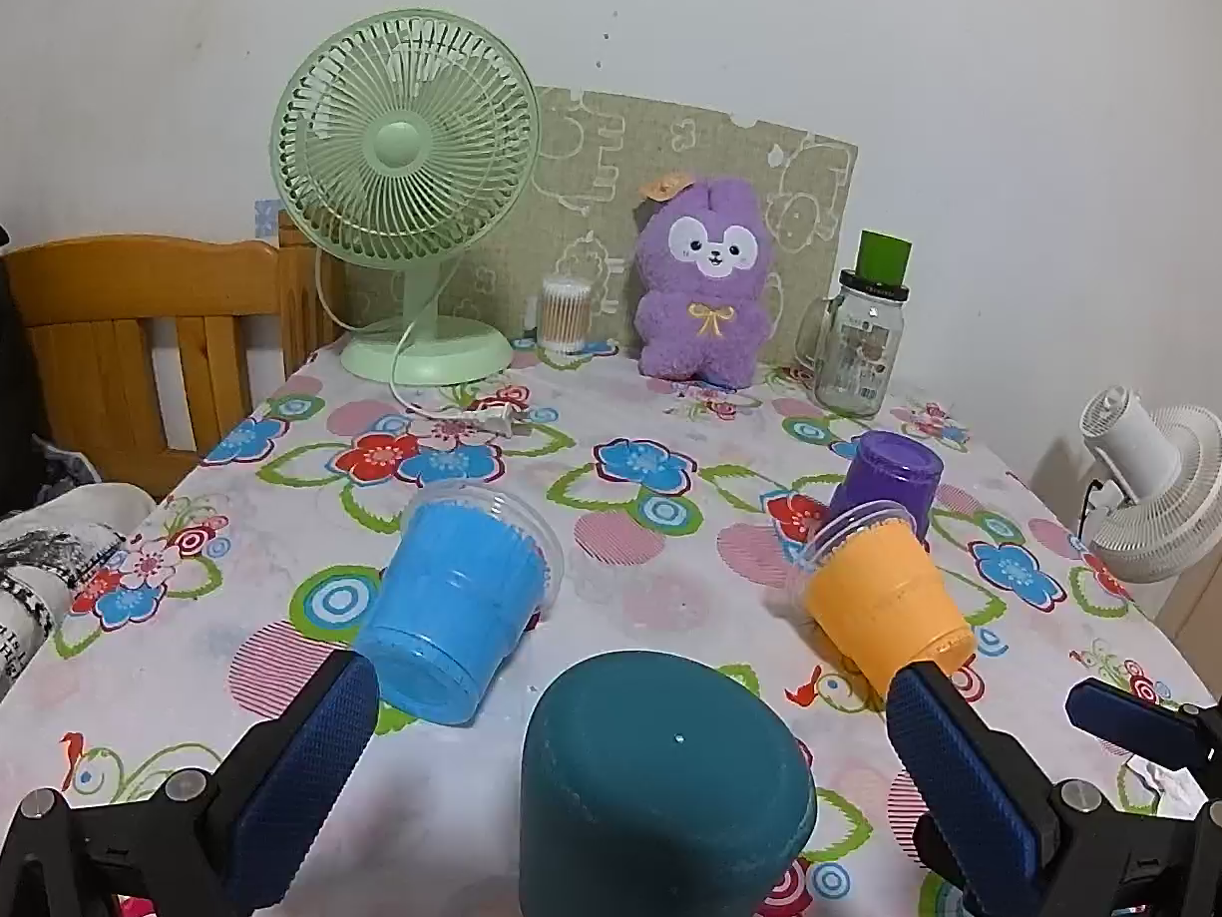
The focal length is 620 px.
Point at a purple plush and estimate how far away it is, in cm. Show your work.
Location: (702, 253)
Opposite edges: (643, 282), (765, 282)
Apparent span = 765 − 643 = 122 px
Actual span ≈ 12.2 cm
Distance from the camera = focal length × actual span / apparent span = 620 × 12.2 / 122 = 62.0 cm
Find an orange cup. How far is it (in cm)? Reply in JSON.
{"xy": [869, 583], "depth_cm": 25.6}
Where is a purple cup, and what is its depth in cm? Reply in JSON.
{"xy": [891, 465], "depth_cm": 31.3}
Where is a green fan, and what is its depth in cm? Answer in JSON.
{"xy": [409, 123], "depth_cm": 37.3}
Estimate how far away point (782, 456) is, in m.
0.483
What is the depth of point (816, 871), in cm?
18.2
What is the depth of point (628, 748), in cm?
10.6
